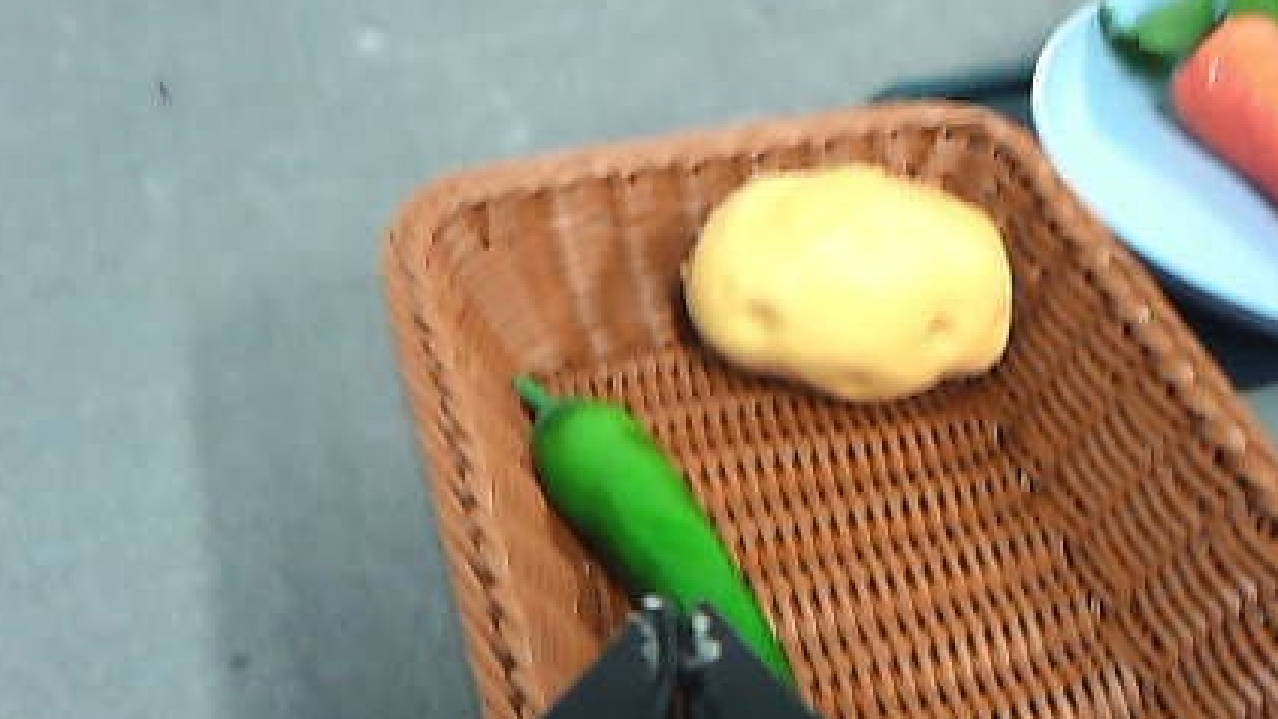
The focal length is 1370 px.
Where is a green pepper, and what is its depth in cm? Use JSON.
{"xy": [617, 490], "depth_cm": 34.1}
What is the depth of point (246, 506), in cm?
38.5
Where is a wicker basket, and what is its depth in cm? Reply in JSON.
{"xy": [1055, 581], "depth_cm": 36.6}
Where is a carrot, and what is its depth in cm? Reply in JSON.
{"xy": [1249, 98], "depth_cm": 47.4}
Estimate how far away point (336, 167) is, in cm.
48.0
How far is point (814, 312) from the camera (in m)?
0.360
